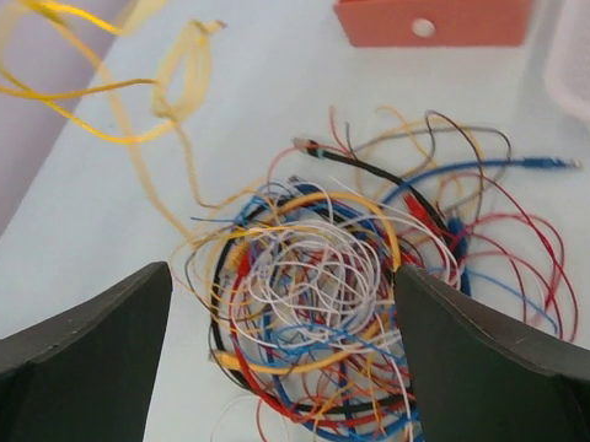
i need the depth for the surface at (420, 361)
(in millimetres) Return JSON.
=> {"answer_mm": 122}
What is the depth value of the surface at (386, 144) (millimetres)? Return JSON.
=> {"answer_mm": 488}
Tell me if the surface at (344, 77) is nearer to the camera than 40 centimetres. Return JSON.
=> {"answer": false}
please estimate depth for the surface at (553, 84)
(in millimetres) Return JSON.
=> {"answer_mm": 332}
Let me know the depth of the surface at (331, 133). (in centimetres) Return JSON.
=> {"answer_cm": 52}
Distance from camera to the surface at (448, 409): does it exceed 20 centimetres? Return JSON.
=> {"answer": false}
